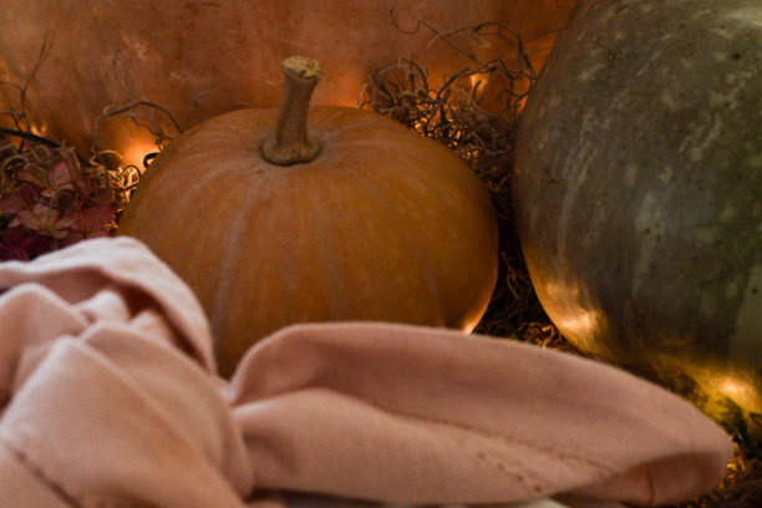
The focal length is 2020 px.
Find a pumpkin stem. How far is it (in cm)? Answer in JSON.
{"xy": [294, 116], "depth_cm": 67.5}
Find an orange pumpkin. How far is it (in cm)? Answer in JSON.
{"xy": [316, 221], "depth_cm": 65.6}
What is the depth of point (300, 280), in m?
0.648
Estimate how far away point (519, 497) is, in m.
0.545
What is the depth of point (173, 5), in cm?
74.9
